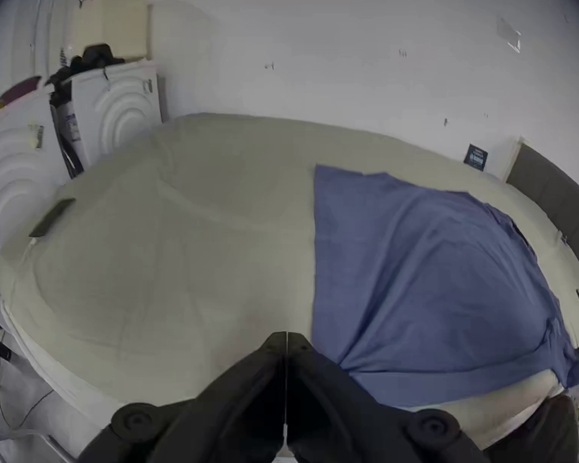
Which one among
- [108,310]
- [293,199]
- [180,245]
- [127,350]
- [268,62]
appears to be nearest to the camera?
[127,350]

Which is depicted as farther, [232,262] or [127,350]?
[232,262]

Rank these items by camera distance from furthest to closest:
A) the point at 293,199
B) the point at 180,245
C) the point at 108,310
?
the point at 293,199
the point at 180,245
the point at 108,310

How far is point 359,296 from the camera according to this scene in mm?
247

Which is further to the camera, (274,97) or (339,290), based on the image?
(274,97)

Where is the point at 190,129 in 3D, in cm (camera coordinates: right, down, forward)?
(-39.6, -41.7, 75.2)

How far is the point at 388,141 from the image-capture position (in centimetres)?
90.1

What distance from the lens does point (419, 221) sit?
36.7cm

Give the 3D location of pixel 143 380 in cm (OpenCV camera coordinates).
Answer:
(-14.8, 14.7, 14.9)

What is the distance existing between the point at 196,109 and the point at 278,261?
47.62 inches

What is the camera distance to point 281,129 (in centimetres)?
80.6

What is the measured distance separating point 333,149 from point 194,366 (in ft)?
2.171

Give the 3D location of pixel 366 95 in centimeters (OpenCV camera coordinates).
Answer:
(39.1, -70.5, 92.4)

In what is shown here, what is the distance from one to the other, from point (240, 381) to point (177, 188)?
0.410 metres

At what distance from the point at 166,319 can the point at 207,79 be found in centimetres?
124.2

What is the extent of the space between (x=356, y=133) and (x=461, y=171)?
1.777 ft

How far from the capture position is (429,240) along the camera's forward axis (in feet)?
1.083

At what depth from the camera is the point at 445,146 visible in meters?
0.993

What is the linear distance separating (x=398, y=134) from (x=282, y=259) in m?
1.122

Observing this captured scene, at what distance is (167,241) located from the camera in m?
0.287

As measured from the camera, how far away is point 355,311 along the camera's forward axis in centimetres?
23.2

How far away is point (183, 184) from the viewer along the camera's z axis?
0.404 meters

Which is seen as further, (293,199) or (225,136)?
(225,136)
